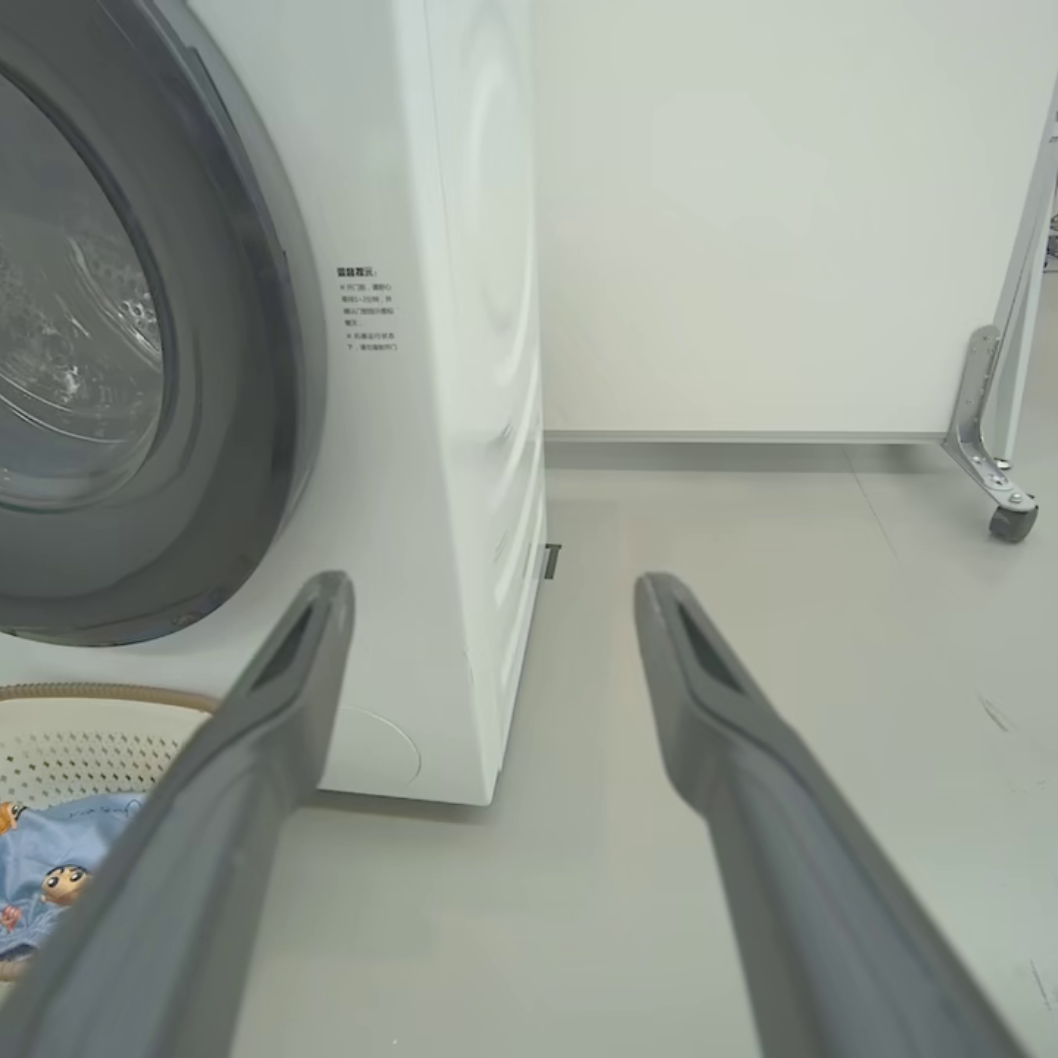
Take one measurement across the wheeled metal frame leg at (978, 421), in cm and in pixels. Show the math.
True size: about 24.5 cm
Edge pixels: (965, 358), (1003, 539)
Size in pixels = sqrt((1003 - 965)^2 + (539 - 358)^2) = 185 px
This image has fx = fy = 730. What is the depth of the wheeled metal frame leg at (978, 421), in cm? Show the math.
Depth = focal length * true size / size in pixels = 730 * 24.5 / 185 = 96.7 cm
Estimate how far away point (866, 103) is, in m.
0.80
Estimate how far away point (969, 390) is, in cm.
96.0
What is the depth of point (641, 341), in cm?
100.8
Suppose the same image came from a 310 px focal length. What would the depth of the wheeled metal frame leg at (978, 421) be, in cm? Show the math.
Depth = focal length * true size / size in pixels = 310 * 24.5 / 185 = 41.1 cm
